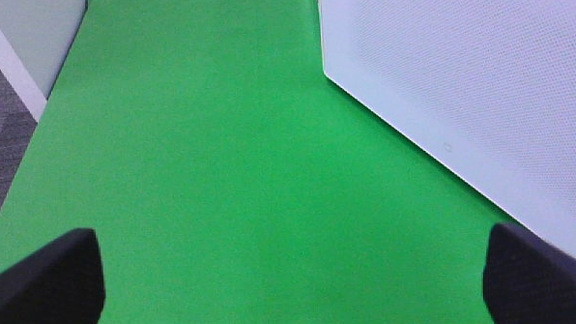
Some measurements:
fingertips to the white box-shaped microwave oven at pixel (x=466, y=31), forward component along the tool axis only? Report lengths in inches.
9.9 inches
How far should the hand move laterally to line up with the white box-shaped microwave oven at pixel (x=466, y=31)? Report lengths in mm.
right by 128 millimetres
